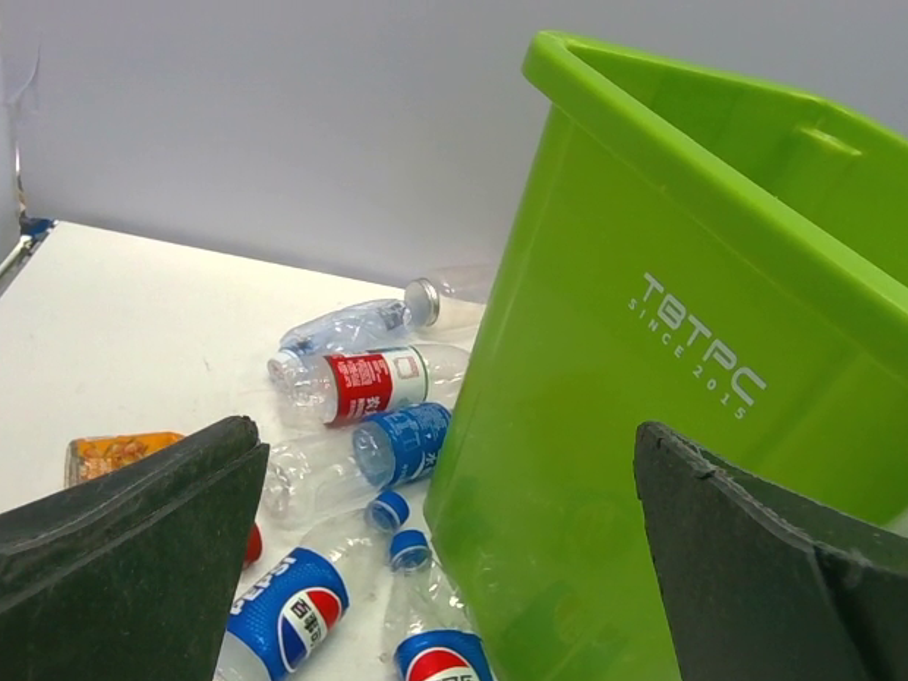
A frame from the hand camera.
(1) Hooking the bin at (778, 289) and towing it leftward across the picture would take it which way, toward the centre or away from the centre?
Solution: Toward the centre
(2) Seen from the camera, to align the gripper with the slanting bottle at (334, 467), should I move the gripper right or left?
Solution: Left
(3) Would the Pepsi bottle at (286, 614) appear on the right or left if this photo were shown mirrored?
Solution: Right
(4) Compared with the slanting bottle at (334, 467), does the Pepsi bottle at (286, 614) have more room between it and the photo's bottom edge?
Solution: No
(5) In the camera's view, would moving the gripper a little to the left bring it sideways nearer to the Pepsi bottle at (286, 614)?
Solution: Yes
